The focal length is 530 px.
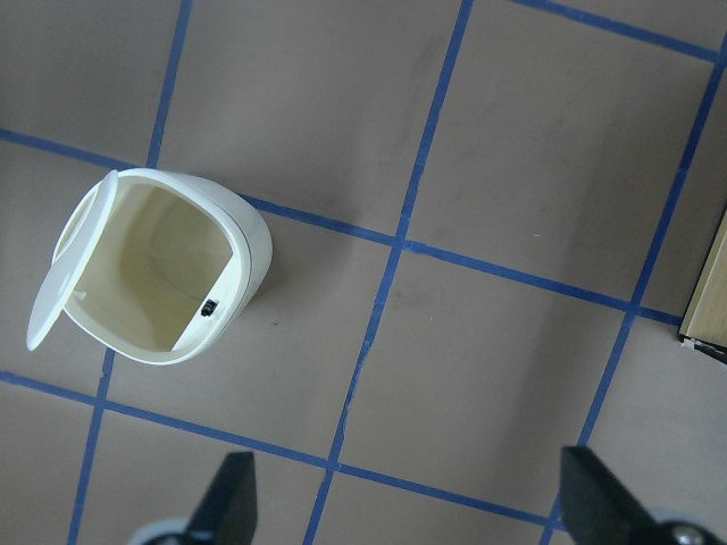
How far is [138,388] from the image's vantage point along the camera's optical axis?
0.532 metres

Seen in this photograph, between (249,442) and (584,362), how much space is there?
34.6 cm

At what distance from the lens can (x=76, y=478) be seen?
54.9 centimetres

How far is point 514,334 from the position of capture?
51.4 centimetres

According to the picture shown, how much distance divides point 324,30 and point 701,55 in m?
0.339

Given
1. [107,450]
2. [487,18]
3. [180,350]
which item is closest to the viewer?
[180,350]

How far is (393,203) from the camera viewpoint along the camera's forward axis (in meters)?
0.496

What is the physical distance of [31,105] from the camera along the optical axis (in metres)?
0.486

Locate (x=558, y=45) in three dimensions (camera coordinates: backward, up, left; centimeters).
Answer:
(-46.9, 20.0, -16.8)

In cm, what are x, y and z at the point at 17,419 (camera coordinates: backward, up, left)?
(-54.1, -15.6, 36.6)

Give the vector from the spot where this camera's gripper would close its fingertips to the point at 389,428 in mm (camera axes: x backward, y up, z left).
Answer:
(-373, -102, -8)

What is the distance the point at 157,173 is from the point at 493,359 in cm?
34.8

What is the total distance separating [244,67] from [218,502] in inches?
17.22

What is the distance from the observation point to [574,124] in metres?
0.480

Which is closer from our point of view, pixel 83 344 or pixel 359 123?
pixel 359 123

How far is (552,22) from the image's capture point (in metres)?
0.466

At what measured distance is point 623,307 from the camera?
0.507 m

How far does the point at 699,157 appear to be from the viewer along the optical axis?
0.483 metres

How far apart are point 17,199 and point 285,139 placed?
0.266 meters

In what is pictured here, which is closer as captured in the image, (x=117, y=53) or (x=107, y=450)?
(x=117, y=53)

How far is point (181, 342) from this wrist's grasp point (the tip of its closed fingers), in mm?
269

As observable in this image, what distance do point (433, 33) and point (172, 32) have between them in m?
0.235

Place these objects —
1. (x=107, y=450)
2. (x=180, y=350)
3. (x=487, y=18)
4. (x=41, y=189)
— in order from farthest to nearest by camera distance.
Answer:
(x=107, y=450), (x=41, y=189), (x=487, y=18), (x=180, y=350)

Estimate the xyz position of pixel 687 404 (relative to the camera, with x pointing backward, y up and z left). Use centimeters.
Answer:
(-52.3, -13.6, -31.7)

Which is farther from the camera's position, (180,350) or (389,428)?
(389,428)

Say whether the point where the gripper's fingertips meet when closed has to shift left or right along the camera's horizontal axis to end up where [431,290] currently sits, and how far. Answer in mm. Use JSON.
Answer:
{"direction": "right", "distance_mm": 48}

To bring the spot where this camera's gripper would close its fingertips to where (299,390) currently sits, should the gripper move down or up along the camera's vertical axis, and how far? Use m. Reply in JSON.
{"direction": "down", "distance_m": 0.062}
